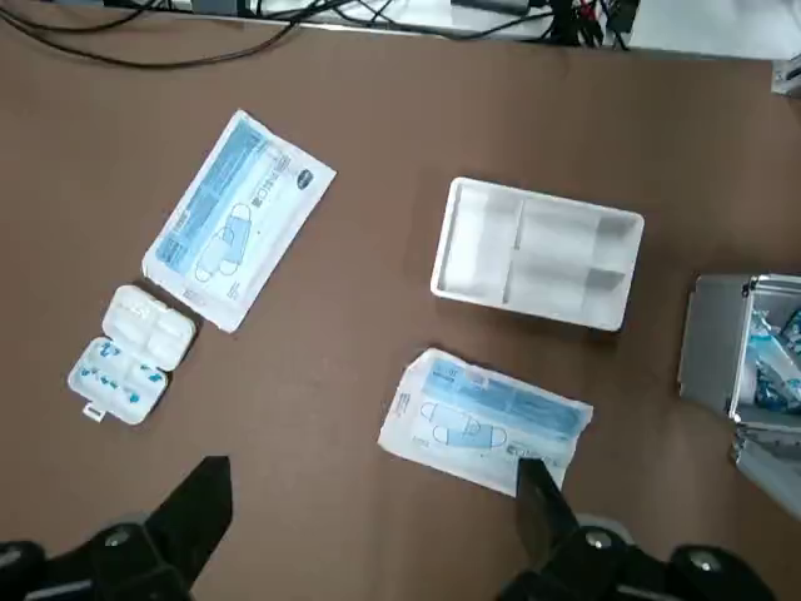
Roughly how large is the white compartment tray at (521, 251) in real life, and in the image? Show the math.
True size ≈ 23.6 cm
Opposite edges: (441, 235), (633, 273)
Apparent size = √((633 − 441)² + (273 − 235)²) = 196 px
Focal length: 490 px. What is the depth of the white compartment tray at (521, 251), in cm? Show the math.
Distance = focal length × true size / apparent size = 490 × 23.6 / 196 = 59.0 cm
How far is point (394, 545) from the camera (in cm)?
63.4
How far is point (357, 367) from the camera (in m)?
0.62
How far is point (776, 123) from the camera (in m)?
0.60
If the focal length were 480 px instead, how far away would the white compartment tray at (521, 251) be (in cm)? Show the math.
Distance = focal length × true size / apparent size = 480 × 23.6 / 196 = 57.8 cm
